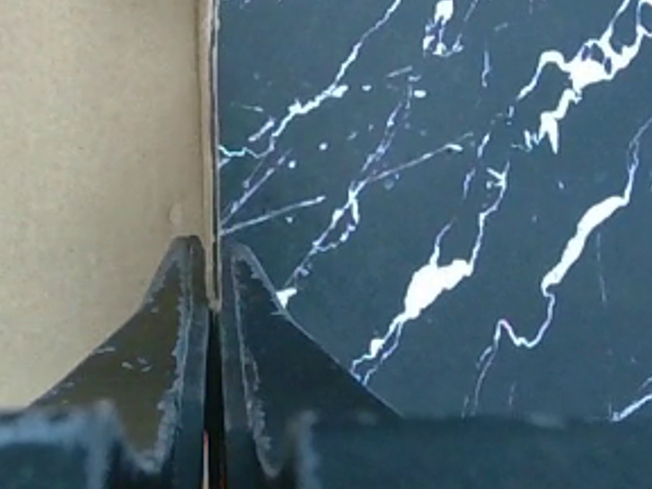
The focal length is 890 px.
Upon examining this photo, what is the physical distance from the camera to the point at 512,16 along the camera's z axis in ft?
0.953

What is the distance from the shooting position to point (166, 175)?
6.67 inches

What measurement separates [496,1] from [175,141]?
6.13 inches

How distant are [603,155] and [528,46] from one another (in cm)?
4.9

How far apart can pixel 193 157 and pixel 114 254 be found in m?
0.024

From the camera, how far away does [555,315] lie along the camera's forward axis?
30.7cm

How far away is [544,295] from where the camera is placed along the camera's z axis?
0.304 meters

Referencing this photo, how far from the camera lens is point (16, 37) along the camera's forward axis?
0.521ft

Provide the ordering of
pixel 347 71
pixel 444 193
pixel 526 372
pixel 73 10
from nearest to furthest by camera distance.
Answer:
1. pixel 73 10
2. pixel 347 71
3. pixel 444 193
4. pixel 526 372

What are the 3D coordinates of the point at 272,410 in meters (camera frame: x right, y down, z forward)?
(-0.005, 0.015, 0.081)

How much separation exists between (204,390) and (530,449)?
6.0cm

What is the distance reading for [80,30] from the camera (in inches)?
6.37

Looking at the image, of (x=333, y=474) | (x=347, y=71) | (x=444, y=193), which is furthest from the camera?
(x=444, y=193)

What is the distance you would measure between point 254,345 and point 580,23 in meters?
0.244

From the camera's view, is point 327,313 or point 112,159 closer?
point 112,159

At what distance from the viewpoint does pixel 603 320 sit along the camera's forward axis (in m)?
0.319

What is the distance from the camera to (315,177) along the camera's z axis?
252 mm

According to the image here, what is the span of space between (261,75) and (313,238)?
1.90 inches

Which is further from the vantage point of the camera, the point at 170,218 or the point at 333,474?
the point at 170,218

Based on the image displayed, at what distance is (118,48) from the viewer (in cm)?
16.4

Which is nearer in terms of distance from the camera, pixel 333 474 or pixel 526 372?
pixel 333 474

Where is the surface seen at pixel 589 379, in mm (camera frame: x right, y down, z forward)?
(88, 44, 317)

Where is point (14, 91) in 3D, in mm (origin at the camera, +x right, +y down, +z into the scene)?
(-59, -29, 160)
